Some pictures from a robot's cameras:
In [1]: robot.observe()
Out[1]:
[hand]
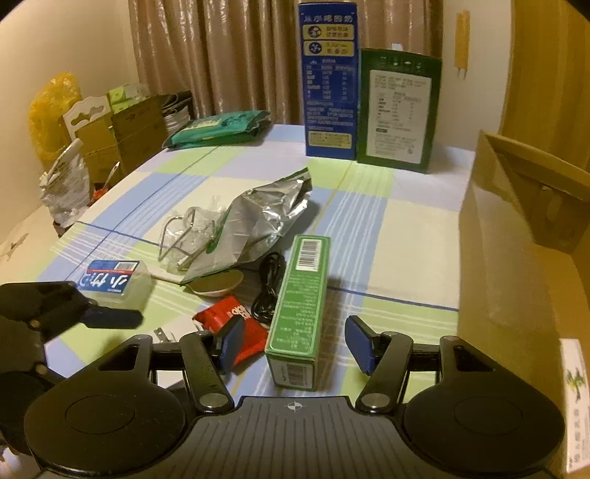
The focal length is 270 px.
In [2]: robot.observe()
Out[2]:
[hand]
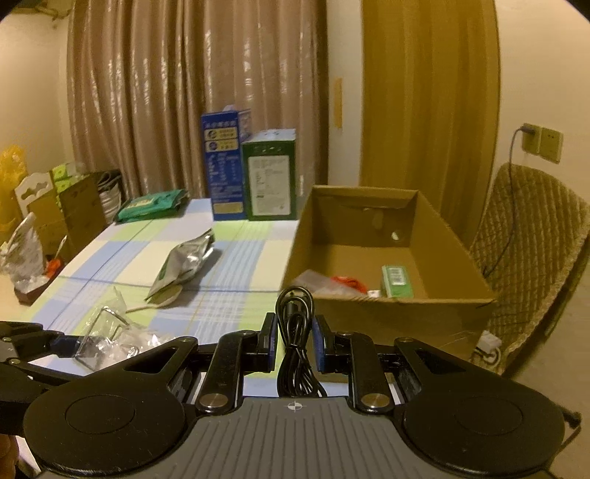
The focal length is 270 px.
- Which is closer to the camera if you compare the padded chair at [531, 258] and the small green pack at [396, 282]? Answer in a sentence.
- Depth-wise, of the padded chair at [531, 258] and the small green pack at [396, 282], the nearer is the small green pack.
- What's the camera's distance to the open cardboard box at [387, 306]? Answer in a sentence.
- The distance between the lens and the open cardboard box at [387, 306] is 0.224 m.
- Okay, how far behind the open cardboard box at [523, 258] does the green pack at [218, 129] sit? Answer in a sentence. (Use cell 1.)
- The depth of the green pack at [218, 129] exceeds that of the open cardboard box at [523, 258] by 0.410 m.
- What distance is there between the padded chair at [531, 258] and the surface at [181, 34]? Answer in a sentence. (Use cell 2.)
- A string stretched from the padded chair at [531, 258] to the surface at [181, 34] would measure 1.873 m.
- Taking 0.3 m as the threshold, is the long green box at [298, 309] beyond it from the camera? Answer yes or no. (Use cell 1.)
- No.
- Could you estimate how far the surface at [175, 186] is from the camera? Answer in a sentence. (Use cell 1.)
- The depth of the surface at [175, 186] is 0.422 m.
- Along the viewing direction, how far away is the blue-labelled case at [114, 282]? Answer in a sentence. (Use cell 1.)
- The blue-labelled case at [114, 282] sits 0.231 m from the camera.
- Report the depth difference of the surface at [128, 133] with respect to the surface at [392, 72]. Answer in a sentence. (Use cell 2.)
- The distance from the camera to the surface at [128, 133] minus the distance to the surface at [392, 72] comes out to 0.765 m.
